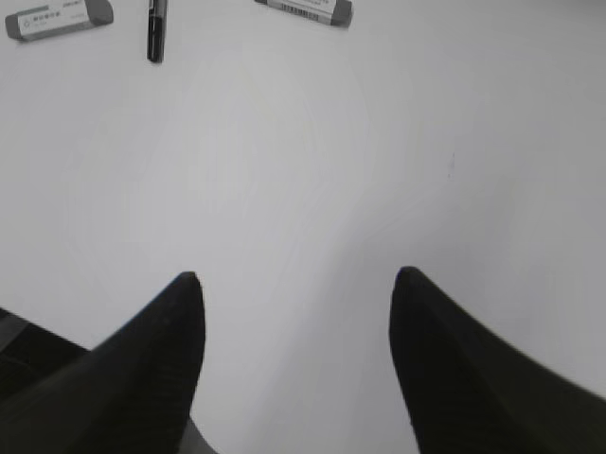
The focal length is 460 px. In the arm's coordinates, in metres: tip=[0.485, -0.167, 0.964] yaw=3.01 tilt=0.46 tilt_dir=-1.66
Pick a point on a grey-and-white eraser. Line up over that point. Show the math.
Grey-and-white eraser: pixel (58, 18)
Where the gripper would land: (300, 259)
Error right in the image ≈ -0.153 m
Error up in the image ≈ 0.154 m
Image right, in the arm's axes = (cos(yaw), sin(yaw)) = (cos(3.01), sin(3.01)) = (-0.991, 0.131)
Image up, in the arm's axes = (-sin(yaw), cos(yaw)) = (-0.131, -0.991)
Move = error right * image right + error up * image up = -0.153 * (-0.991, 0.131) + 0.154 * (-0.131, -0.991) = (0.131, -0.173) m
New position = tip + move = (0.485, -0.167) + (0.131, -0.173) = (0.616, -0.340) m
Length of the move = sqrt(0.131^2 + (-0.173)^2) = 0.217 m
Lined up to begin with (within 0.02 m)? 0.217 >= 0.02, so no
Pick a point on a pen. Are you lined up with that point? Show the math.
Pen: pixel (152, 52)
Where the gripper would land: (300, 259)
Error right in the image ≈ -0.095 m
Error up in the image ≈ 0.135 m
Image right, in the arm's axes = (cos(yaw), sin(yaw)) = (cos(3.01), sin(3.01)) = (-0.991, 0.131)
Image up, in the arm's axes = (-sin(yaw), cos(yaw)) = (-0.131, -0.991)
Move = error right * image right + error up * image up = -0.095 * (-0.991, 0.131) + 0.135 * (-0.131, -0.991) = (0.076, -0.146) m
New position = tip + move = (0.485, -0.167) + (0.076, -0.146) = (0.561, -0.313) m
Length of the move = sqrt(0.076^2 + (-0.146)^2) = 0.165 m
Lined up (within 0.02 m)? 0.165 >= 0.02, so no
